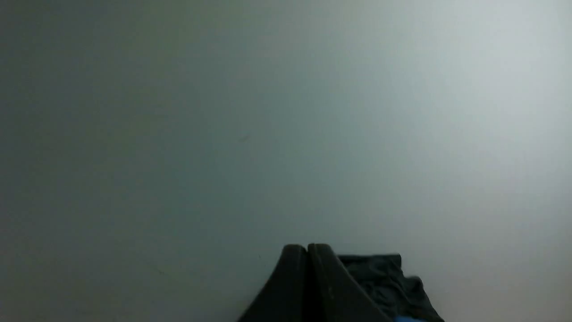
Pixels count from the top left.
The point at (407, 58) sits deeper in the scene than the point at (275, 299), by 10 in.
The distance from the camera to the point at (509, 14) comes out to 14 in.
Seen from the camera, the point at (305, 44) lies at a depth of 12 in.
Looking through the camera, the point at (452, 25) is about 13 in away.
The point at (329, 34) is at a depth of 13 in.
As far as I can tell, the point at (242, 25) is 12 in from the camera.
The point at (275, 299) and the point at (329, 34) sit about 11 in from each other.
